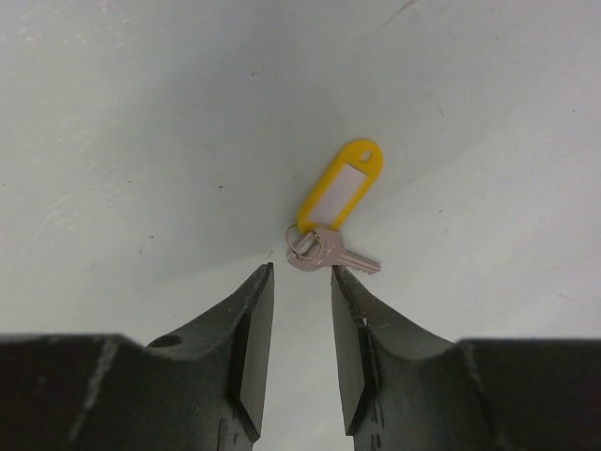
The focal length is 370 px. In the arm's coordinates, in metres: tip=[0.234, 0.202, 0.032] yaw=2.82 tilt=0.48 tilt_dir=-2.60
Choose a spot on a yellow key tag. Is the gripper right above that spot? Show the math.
Yellow key tag: at (355, 168)
Where the gripper would land: (292, 251)
Error right in the picture ≈ 0.027 m
Error up in the picture ≈ 0.036 m
Picture right, in the arm's axes = (cos(yaw), sin(yaw)) = (cos(2.82), sin(2.82)) = (-0.949, 0.316)
Picture up, in the arm's axes = (-sin(yaw), cos(yaw)) = (-0.316, -0.949)
Move = error right × picture right + error up × picture up = 0.027 × (-0.949, 0.316) + 0.036 × (-0.316, -0.949) = (-0.037, -0.026) m
New position = tip + move = (0.234, 0.202) + (-0.037, -0.026) = (0.197, 0.176) m
Length of the move = √((-0.037)² + (-0.026)²) = 0.045 m
Lined up (within 0.02 m)? 0.045 ≥ 0.02, so no
